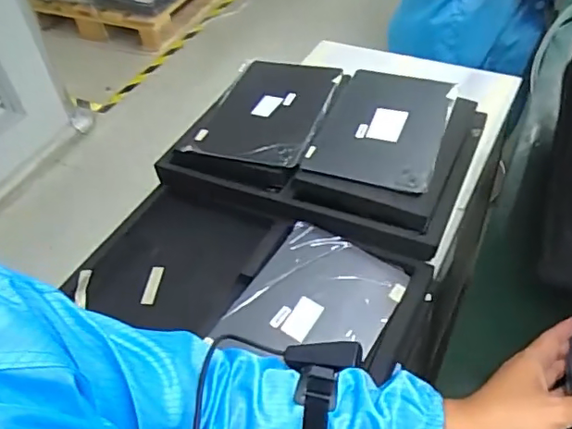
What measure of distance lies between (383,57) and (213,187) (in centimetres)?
55.8

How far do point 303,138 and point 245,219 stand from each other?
14.1 centimetres

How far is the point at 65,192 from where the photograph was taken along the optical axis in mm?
1807

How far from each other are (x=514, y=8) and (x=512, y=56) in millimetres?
115

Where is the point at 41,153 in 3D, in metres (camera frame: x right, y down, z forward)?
(-0.779, -0.193, 1.760)

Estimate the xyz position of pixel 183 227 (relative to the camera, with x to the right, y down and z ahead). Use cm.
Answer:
(-14.5, 1.9, 78.5)

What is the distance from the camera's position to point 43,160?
1766 mm

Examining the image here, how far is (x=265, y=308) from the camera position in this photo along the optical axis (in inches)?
26.08

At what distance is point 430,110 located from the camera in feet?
2.63

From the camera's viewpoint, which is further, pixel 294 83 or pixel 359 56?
pixel 359 56

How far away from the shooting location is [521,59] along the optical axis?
1278mm

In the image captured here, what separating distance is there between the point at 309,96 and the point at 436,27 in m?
0.57

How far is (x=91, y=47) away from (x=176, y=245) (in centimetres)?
165.7

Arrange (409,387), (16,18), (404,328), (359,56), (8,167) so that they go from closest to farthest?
(409,387)
(404,328)
(359,56)
(16,18)
(8,167)

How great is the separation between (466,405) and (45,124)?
1.65m

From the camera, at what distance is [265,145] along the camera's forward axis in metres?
0.79

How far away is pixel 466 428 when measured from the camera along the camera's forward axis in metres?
0.43

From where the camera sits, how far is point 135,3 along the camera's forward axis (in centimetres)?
211.6

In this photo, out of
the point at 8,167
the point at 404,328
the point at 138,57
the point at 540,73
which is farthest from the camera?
the point at 138,57

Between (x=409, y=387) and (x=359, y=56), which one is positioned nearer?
(x=409, y=387)

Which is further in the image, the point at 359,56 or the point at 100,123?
the point at 100,123

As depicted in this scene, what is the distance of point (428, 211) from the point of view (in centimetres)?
69.2

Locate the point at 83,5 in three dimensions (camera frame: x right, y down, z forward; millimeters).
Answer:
(-768, -796, 2103)
